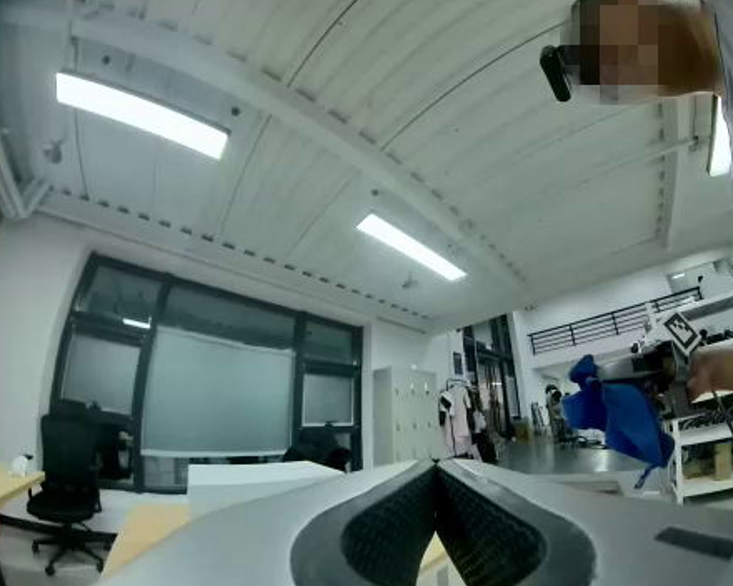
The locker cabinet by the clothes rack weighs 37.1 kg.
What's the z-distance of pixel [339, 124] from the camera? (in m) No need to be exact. about 1.6 m
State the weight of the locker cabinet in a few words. 37.1 kg
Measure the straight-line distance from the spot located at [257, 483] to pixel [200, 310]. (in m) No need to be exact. about 2.9 m
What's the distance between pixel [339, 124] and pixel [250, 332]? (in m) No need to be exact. about 2.6 m
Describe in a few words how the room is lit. Bright overhead strip lights
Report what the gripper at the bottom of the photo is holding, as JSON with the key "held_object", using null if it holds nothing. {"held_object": null}
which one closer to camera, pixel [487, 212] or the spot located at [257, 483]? the spot located at [257, 483]
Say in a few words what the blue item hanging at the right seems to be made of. Fabric or cloth
